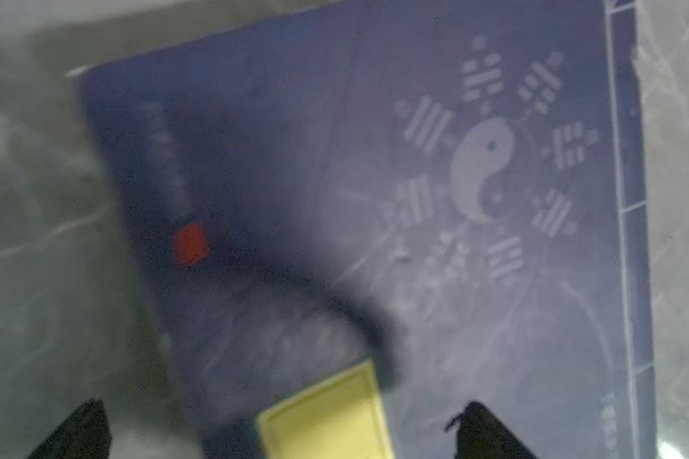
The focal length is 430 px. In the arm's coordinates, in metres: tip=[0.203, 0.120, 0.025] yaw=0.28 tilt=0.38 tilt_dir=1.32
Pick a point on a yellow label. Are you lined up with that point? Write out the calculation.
Yellow label: pixel (325, 436)
Spot straight below the gripper: (288, 415)
Error right in the picture ≈ 0.009 m
Error up in the picture ≈ -0.007 m
Picture right, in the arm's axes = (cos(yaw), sin(yaw)) = (cos(0.28), sin(0.28)) = (0.961, 0.276)
Picture up, in the arm's axes = (-sin(yaw), cos(yaw)) = (-0.276, 0.961)
Move = error right × picture right + error up × picture up = 0.009 × (0.961, 0.276) + (-0.007) × (-0.276, 0.961) = (0.011, -0.004) m
Target = tip + move = (0.203, 0.120) + (0.011, -0.004) = (0.214, 0.116) m
Distance to move = √(0.011² + (-0.004)²) = 0.012 m
Lined up (within 0.02 m)? 0.012 < 0.02, so yes
